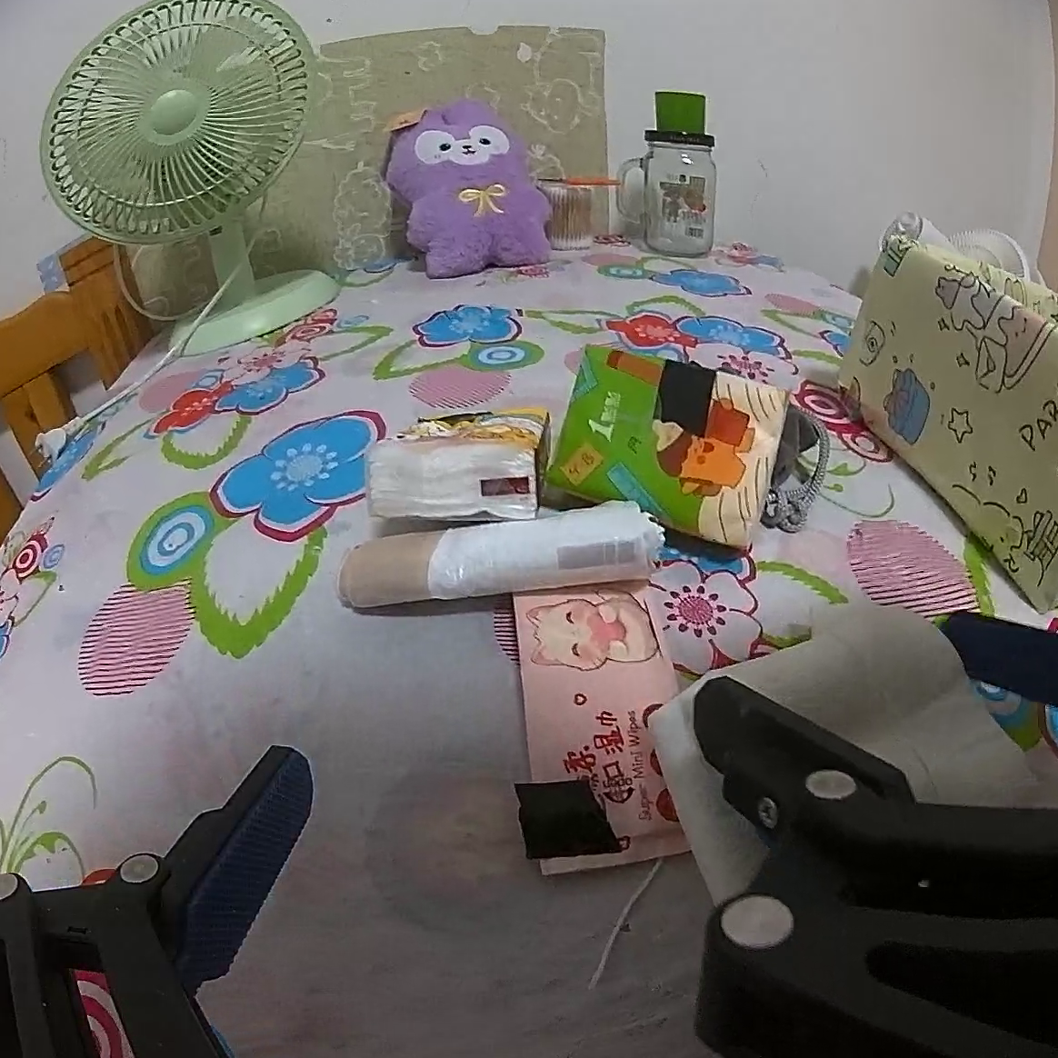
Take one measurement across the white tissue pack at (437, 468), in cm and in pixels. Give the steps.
Physical size ≈ 5.2 cm
Opposite edges: (366, 471), (545, 464)
Size in the image = √((545 - 366)² + (471 - 464)²) = 179 px
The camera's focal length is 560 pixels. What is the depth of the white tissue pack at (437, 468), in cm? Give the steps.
Distance = focal length · physical size / size in the image = 560 · 5.2 / 179 = 16.3 cm
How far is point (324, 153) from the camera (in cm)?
42.4
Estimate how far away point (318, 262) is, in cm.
51.4
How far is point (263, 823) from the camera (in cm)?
8.5
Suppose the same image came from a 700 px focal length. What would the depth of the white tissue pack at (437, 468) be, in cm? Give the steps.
Distance = focal length · physical size / size in the image = 700 · 5.2 / 179 = 20.3 cm
